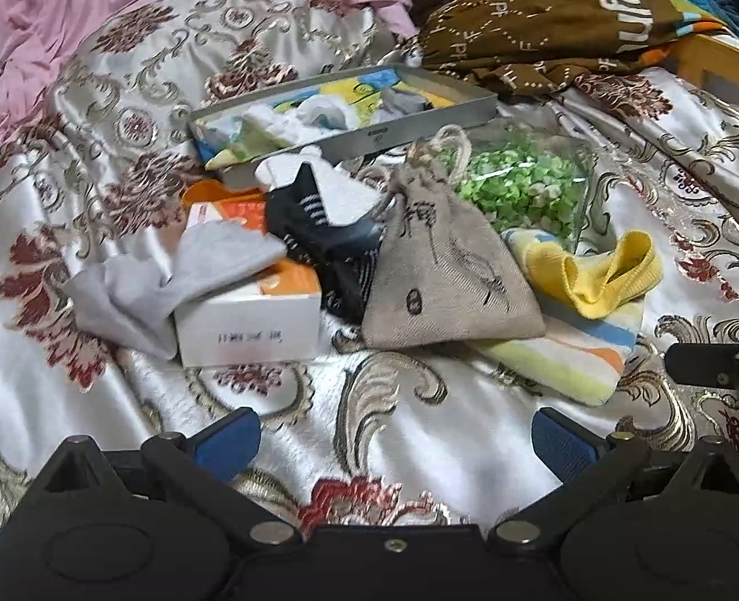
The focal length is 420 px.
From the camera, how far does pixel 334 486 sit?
0.512 feet

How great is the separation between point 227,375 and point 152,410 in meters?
0.04

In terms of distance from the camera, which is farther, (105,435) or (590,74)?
(590,74)

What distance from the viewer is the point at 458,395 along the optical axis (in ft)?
0.65

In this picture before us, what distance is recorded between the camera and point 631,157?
0.40 m

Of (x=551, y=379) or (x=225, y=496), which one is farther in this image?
(x=551, y=379)

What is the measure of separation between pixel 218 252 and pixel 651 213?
0.33 metres

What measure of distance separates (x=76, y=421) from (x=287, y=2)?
2.431 feet

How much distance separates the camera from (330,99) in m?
0.46

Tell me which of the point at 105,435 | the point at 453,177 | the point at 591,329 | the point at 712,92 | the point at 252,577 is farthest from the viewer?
the point at 712,92

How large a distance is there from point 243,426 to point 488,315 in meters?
0.14

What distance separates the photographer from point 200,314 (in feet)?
0.64

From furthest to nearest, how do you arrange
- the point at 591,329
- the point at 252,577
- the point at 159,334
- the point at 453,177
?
the point at 453,177, the point at 591,329, the point at 159,334, the point at 252,577

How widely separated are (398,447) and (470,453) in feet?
0.10

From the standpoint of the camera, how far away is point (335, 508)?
0.15 meters

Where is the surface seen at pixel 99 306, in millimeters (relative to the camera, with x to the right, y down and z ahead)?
(-136, 2, 180)

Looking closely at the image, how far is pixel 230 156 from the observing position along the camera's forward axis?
36.4 centimetres

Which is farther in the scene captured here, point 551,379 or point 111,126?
point 111,126

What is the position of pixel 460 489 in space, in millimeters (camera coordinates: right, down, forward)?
(37, 78, 159)

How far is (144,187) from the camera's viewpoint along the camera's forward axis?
0.40 meters

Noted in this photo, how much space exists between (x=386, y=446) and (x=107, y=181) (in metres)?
0.43

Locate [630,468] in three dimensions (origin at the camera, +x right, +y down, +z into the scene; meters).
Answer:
(0.054, 0.035, 0.071)

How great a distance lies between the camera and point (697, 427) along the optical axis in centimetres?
16.8
